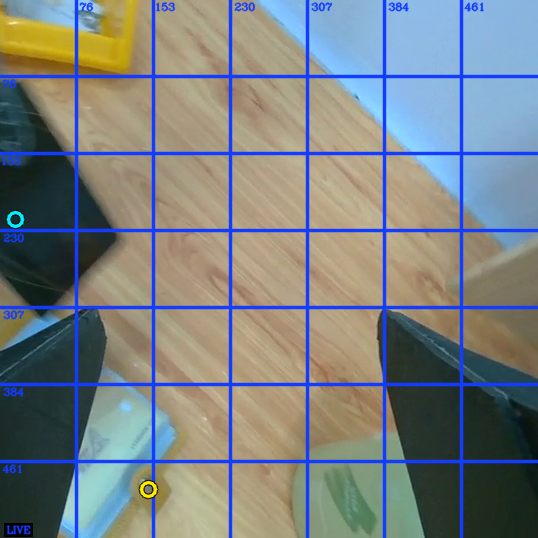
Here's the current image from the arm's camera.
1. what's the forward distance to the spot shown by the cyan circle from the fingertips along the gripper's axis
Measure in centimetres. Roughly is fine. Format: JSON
{"answer_cm": 5}
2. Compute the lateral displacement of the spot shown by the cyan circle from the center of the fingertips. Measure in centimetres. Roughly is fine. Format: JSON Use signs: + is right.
{"right_cm": -8}
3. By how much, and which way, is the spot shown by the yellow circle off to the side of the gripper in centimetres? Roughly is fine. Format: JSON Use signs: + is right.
{"right_cm": -6}
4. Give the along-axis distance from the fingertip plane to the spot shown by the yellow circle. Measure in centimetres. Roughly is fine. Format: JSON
{"answer_cm": 1}
